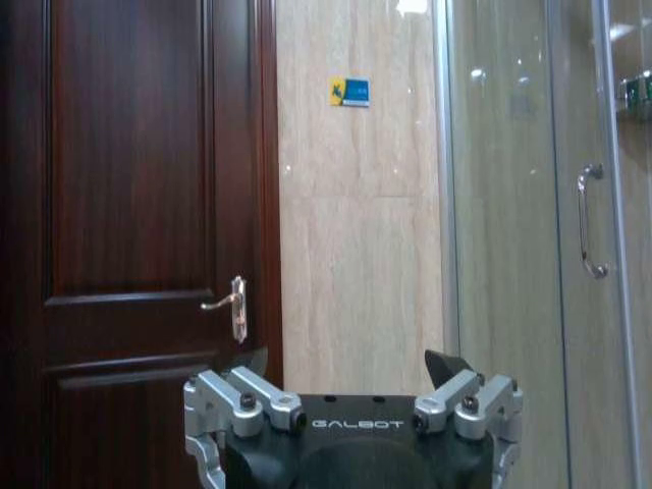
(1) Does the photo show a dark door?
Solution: Yes
